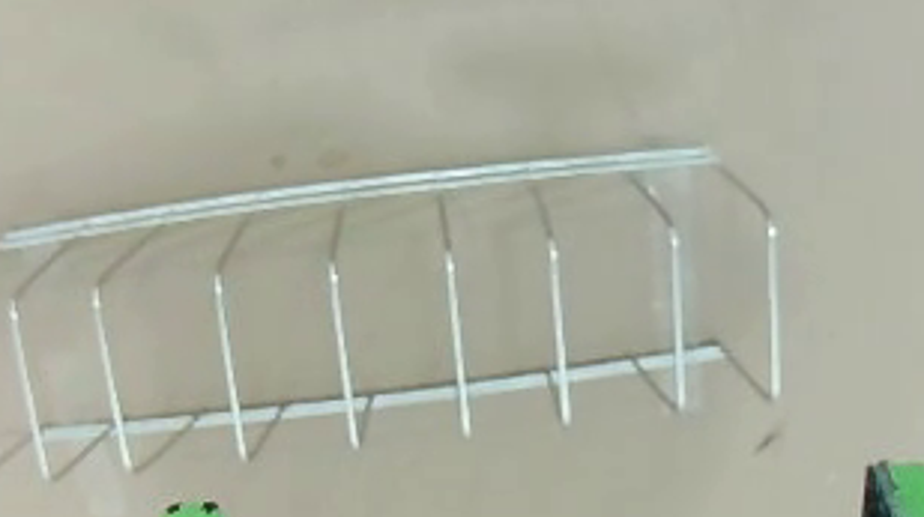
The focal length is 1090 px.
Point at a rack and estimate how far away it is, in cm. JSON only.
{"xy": [554, 279], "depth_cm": 44.5}
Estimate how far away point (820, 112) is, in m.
0.450
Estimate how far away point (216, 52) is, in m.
0.413
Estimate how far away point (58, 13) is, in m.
0.401
